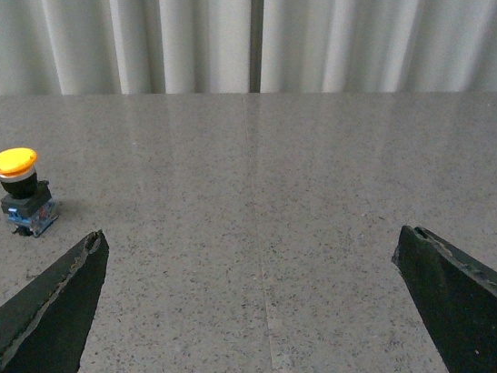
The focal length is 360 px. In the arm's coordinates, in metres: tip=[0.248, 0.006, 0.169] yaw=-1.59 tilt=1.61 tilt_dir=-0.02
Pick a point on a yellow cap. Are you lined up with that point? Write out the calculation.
Yellow cap: at (10, 163)
Where the gripper would land if lowered straight down: below the image
Offset right in the image ≈ -0.184 m
Offset up in the image ≈ 0.194 m
Image right, in the arm's axes = (cos(yaw), sin(yaw)) = (cos(-1.59), sin(-1.59)) = (-0.019, -1.000)
Image up, in the arm's axes = (-sin(yaw), cos(yaw)) = (1.000, -0.019)
Move = offset right · image right + offset up · image up = -0.184 · (-0.019, -1.000) + 0.194 · (1.000, -0.019) = (0.197, 0.180) m
Target = tip + move = (0.248, 0.006) + (0.197, 0.180) = (0.445, 0.186) m
Length of the move = √(0.197² + 0.180²) = 0.267 m
Lined up (within 0.02 m)? 0.267 ≥ 0.02, so no
